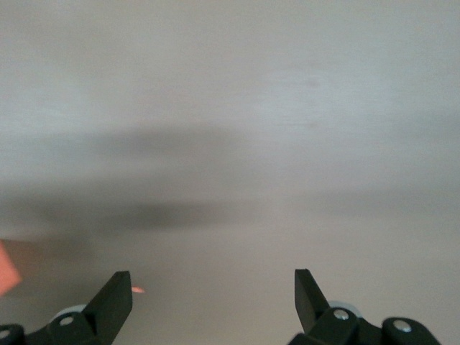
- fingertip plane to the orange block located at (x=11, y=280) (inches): 7.8
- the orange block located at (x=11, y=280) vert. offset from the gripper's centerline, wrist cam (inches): down: 4.2
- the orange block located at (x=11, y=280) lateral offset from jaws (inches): left: 11.1
